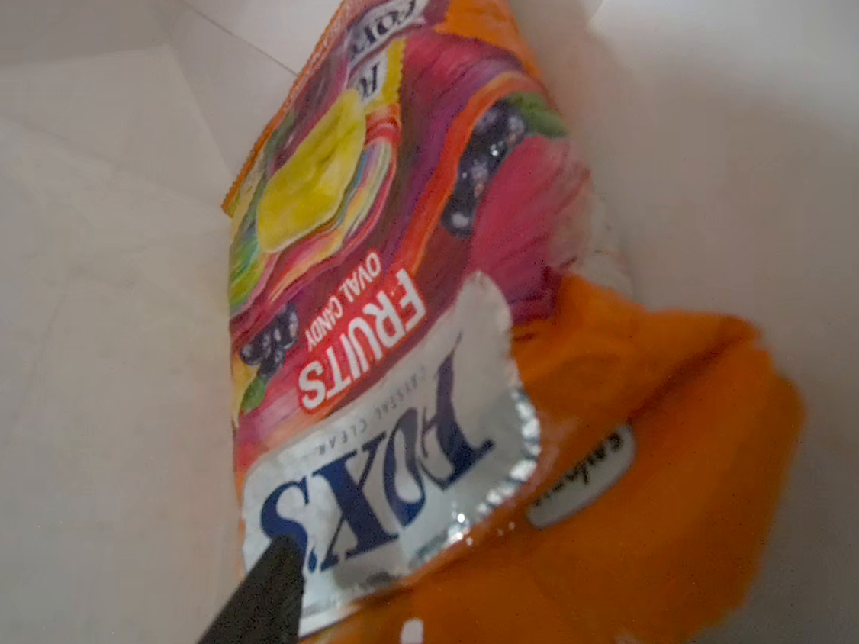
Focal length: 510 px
Operator: Work out how much the end effector should move sideways and vertically to point at the orange packet located at (378, 289). Use cm. Answer in a sentence.
Robot: Getting the TCP in line with the orange packet located at (378, 289) takes 0.9 cm left and 3.5 cm up.
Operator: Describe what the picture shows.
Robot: An orange bag of Fox's fruit oval candy lies upside down against pale, plain surfaces, with a dark gripper tip at the lower left.
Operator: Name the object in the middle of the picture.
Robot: a bag of candy
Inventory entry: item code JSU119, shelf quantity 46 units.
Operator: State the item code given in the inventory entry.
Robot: The item code is JSU119.
Operator: Robot self-check: advance 5.4 cm in gripper direction; still short of the orange packet located at (378, 289)? Answer yes or no.
Robot: No.
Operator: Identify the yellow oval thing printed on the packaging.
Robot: It is a picture of a yellow candy.
